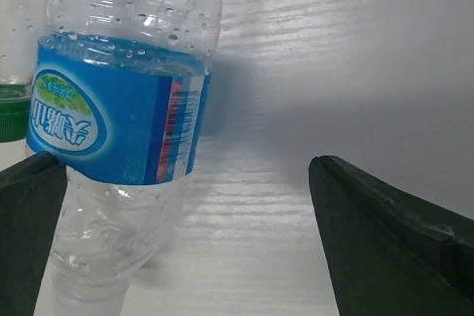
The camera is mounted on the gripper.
Sideways, where's the blue-label bottle seen at (118, 111) compared to the fingertips?
A: right by 2.1cm
B: left by 2.1cm
Answer: B
